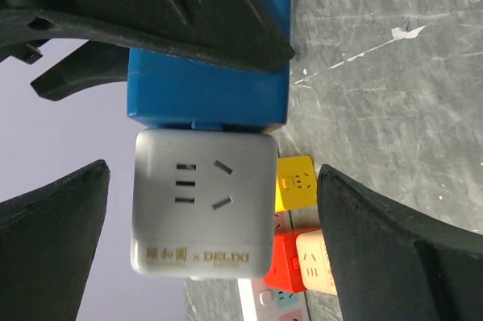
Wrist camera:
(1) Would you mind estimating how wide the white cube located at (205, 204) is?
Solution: 2.1 inches
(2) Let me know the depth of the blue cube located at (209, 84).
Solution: 4.9 inches
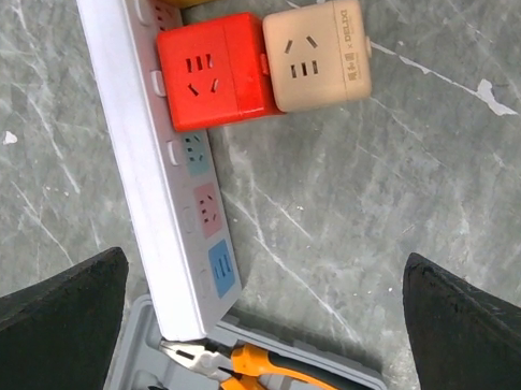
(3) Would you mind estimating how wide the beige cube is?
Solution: 2.3 inches
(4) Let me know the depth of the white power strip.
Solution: 10.4 inches
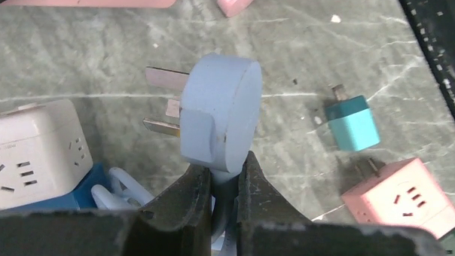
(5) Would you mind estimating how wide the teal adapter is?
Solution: 1.6 inches
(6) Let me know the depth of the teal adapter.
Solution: 10.9 inches
